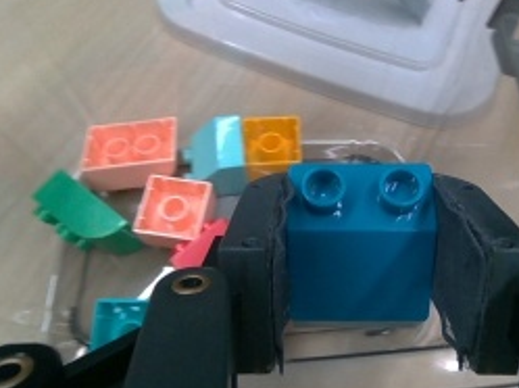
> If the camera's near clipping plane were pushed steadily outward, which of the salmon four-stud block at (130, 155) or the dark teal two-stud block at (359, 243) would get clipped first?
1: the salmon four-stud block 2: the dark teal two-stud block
2
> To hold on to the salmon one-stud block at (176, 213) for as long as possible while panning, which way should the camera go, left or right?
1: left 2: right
1
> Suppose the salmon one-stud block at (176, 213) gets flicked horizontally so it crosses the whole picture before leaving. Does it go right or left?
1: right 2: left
1
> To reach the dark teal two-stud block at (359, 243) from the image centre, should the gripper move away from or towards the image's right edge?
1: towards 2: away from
1
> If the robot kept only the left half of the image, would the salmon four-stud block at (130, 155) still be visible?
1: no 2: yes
2
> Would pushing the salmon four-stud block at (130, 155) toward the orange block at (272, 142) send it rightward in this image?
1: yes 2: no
1
